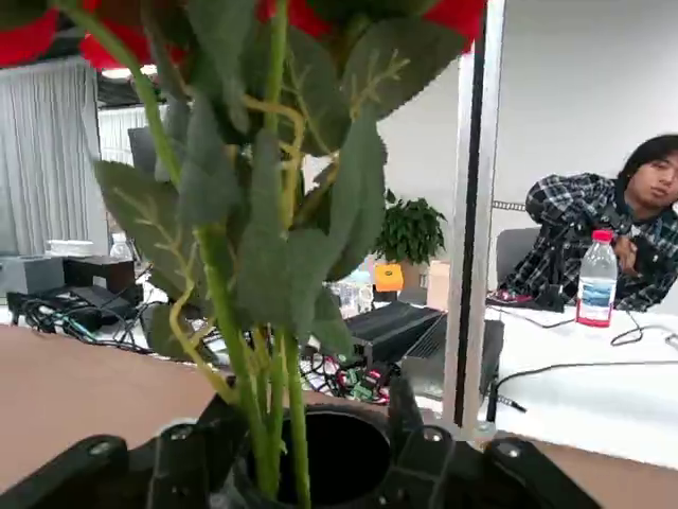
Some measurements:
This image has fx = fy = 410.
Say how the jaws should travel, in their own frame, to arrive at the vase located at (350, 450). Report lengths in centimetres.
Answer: 1.2 right, 3.3 down, 1.6 forward
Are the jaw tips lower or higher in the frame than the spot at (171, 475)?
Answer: higher
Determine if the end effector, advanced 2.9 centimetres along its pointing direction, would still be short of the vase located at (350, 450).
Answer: no
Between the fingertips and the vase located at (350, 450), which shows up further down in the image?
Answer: the vase located at (350, 450)
